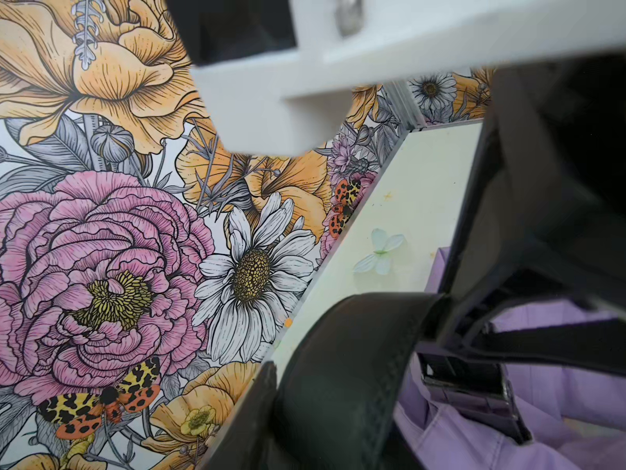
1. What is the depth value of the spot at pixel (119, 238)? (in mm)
Close to 412 mm.
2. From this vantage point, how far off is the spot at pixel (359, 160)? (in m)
Around 0.675 m.
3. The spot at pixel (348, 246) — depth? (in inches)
I'd say 24.0 in.
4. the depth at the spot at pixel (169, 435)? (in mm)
I'd say 504 mm.
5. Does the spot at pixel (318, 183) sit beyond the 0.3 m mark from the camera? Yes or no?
yes
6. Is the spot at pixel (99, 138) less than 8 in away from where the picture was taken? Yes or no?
no
